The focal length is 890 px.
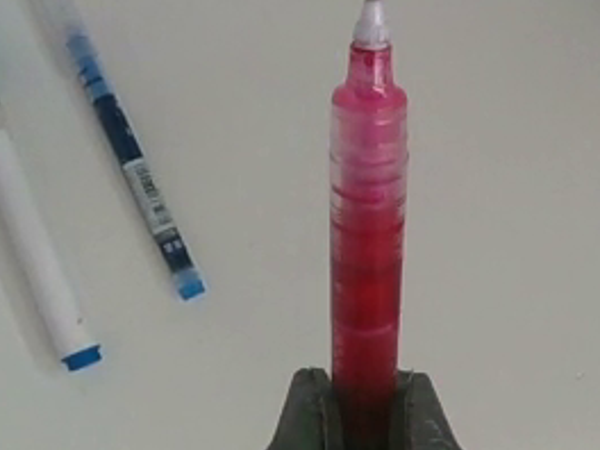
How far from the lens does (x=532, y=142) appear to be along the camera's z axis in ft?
1.316

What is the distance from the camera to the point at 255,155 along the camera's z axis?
1.218 feet

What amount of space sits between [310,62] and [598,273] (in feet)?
0.529

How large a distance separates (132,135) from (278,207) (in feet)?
0.211

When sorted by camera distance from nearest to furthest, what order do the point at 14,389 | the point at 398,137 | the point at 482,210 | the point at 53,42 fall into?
the point at 398,137
the point at 14,389
the point at 53,42
the point at 482,210

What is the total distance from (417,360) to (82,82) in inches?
6.89

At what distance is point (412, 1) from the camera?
0.401 metres

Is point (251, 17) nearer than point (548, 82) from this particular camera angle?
Yes

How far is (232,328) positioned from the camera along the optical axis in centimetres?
35.5

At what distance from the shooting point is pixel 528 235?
1.285 ft

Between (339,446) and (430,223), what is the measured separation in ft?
0.928

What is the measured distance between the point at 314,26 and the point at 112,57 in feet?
0.283

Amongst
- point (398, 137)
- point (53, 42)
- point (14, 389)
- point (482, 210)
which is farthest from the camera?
point (482, 210)

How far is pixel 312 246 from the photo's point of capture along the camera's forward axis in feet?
1.211

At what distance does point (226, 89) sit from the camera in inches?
14.71

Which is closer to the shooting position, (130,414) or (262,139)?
(130,414)

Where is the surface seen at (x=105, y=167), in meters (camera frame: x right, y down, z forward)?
(-0.075, -0.022, 0.356)

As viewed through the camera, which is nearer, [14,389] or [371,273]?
[371,273]

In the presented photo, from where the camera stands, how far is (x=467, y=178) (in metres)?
0.390

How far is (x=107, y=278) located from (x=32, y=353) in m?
0.039

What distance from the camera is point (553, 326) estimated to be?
1.267 feet

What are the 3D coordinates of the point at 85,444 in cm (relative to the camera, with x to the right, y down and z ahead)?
(-8.0, 8.2, 33.5)

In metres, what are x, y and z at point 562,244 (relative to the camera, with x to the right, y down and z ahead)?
(0.120, 0.009, 0.395)
